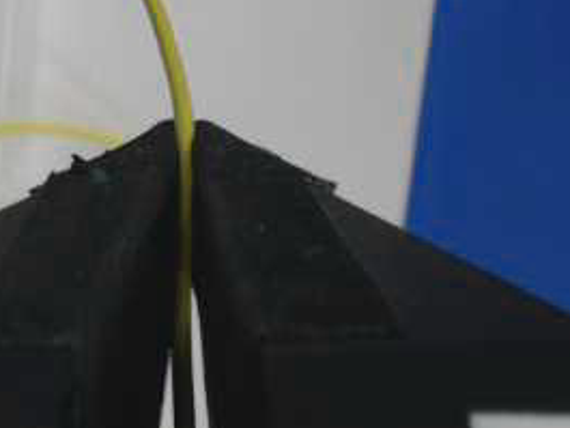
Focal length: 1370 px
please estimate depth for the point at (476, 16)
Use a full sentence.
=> Seen from the camera, the point at (476, 16) lies at a depth of 30.1 centimeters.
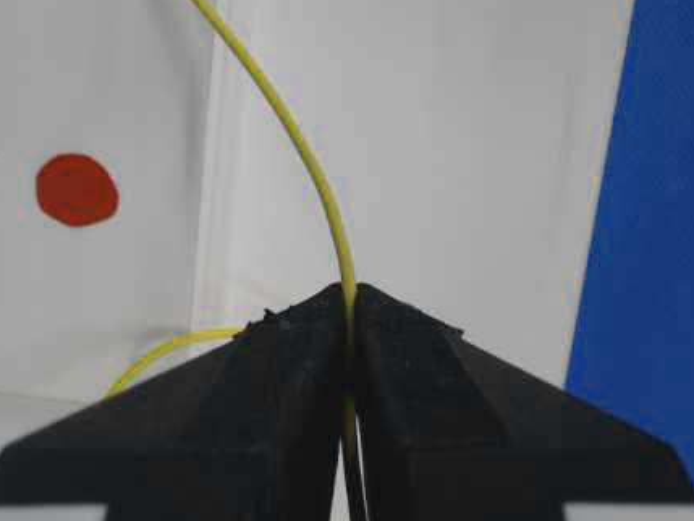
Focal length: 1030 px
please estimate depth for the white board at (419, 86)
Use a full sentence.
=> Seen from the camera, the white board at (419, 86) lies at a depth of 23.4 centimeters.
